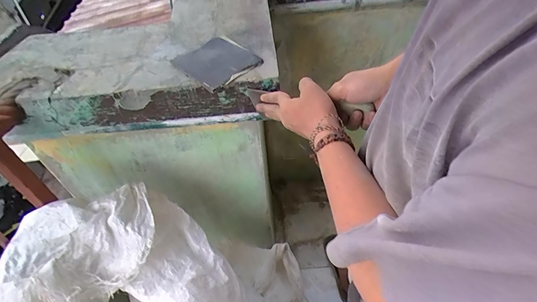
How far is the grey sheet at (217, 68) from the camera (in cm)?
56.9
